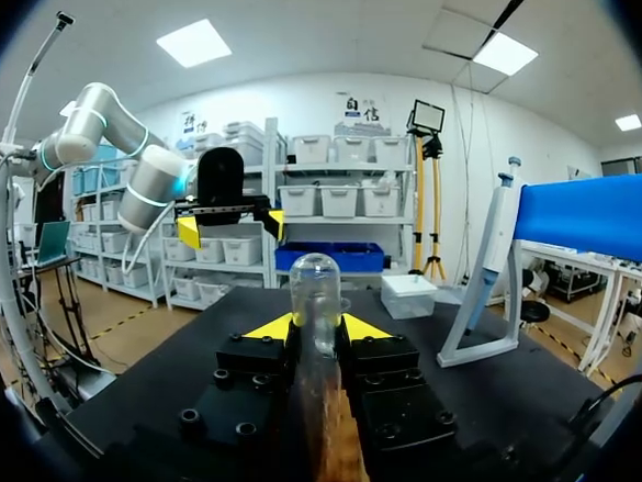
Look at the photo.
Input: What is the true 3D distance from the spot at pixel (280, 100) to the spot at pixel (443, 174)?
[a] 1.98 m
[b] 6.69 m
[c] 12.29 m
[d] 3.64 m
Output: a
Input: Please estimate how far the spot at pixel (214, 111) lies from the spot at pixel (304, 235).
[a] 1.10 m
[b] 1.89 m
Output: b
Input: farther from camera: the spot at pixel (443, 174) than the spot at pixel (385, 188)?
[a] No
[b] Yes
Output: b
